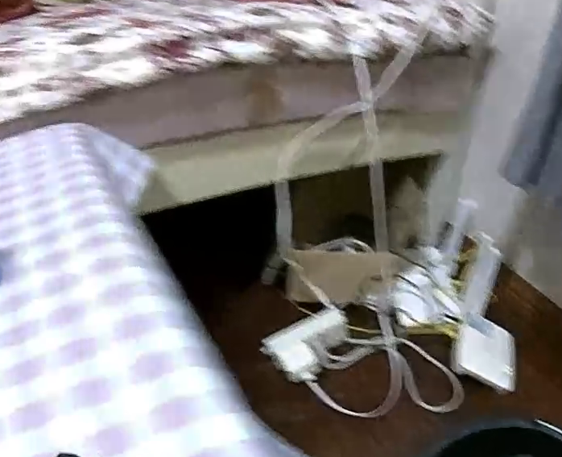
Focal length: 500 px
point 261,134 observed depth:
708 mm
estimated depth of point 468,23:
771 mm
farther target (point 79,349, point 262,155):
point 262,155
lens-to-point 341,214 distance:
1075 mm
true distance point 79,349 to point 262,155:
540 mm
